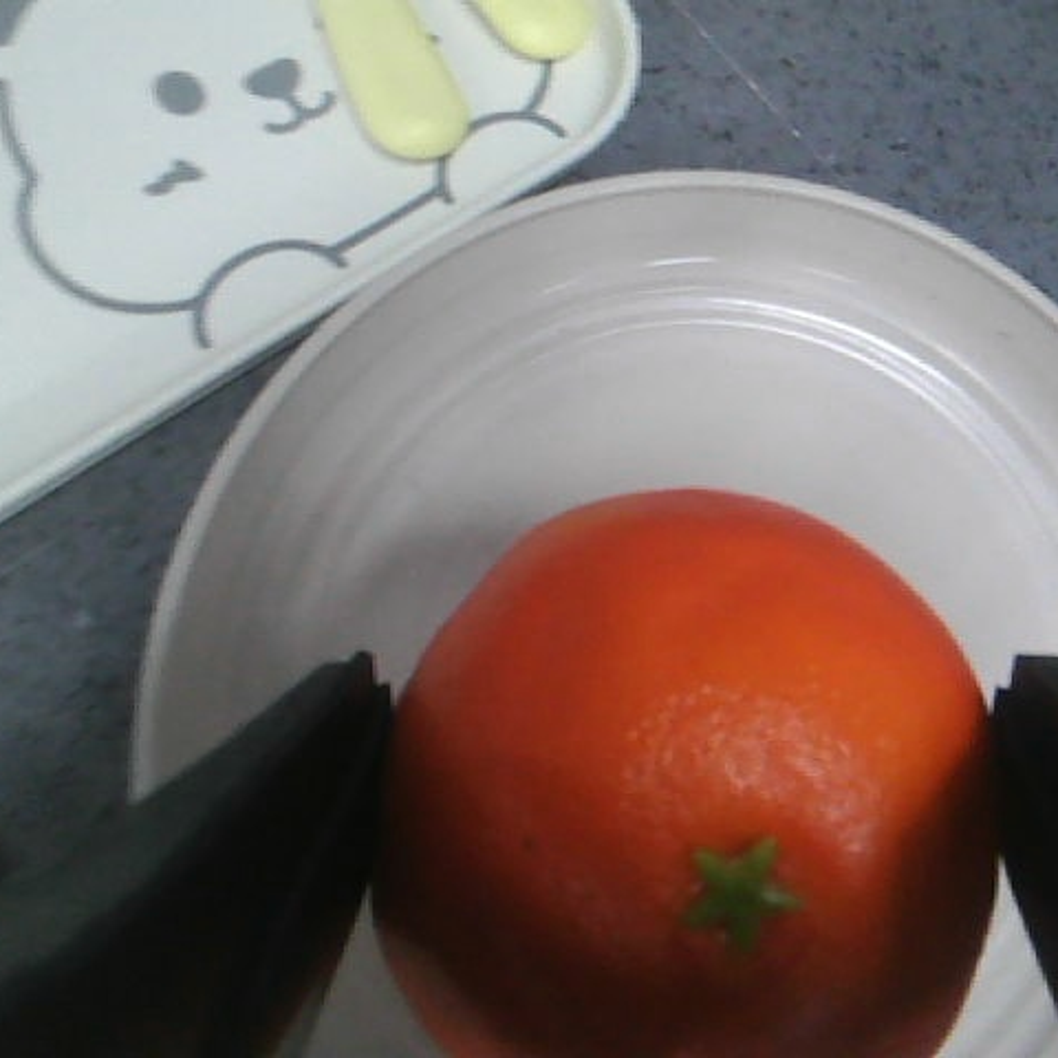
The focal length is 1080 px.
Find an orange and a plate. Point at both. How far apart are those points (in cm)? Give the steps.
Orange: pixel (693, 821), depth: about 9.0 cm
Plate: pixel (794, 342), depth: about 23.1 cm
Difference in the image plane: about 6.2 cm
Depth difference = 23.1 - 9.0 = 14.1 cm
Total distance = sqrt(difference in the image plane^2 + depth difference^2) = sqrt(6.2^2 + 14.1^2) = 15.4 cm
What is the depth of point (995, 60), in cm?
27.6
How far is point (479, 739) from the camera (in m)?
0.097
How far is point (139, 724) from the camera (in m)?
0.164
